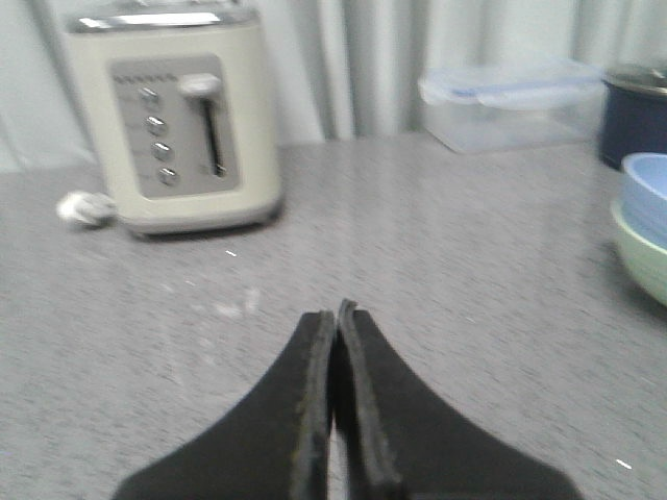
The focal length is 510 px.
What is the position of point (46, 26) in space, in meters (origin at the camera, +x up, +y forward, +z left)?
(0.227, 0.585, 0.327)

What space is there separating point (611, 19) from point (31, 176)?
0.776 metres

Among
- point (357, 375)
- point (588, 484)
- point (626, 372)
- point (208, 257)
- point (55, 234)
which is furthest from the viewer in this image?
point (55, 234)

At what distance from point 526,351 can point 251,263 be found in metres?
0.218

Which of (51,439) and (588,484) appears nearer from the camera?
(588,484)

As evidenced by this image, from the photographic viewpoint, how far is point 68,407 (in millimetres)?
287

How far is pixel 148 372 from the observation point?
308mm

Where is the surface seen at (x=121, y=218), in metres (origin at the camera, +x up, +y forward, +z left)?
(0.007, 0.445, 0.185)

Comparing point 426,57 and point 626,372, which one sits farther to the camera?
point 426,57

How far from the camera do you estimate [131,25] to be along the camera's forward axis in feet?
1.210

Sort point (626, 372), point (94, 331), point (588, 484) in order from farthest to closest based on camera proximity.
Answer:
point (94, 331) > point (626, 372) > point (588, 484)

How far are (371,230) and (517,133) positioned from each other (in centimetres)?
27.1

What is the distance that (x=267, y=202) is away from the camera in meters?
0.456

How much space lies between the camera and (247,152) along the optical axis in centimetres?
42.6

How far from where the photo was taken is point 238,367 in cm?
30.8

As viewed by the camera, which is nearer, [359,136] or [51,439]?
[51,439]

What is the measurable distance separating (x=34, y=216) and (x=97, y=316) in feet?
0.734

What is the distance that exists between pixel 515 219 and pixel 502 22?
1.162ft

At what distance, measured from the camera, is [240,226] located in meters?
0.478

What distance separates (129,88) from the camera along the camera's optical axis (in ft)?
1.266

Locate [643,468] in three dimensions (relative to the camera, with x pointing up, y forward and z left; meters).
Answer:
(-0.110, 0.235, -0.141)

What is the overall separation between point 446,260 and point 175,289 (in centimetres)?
21.1

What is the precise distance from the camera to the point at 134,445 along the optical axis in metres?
0.261
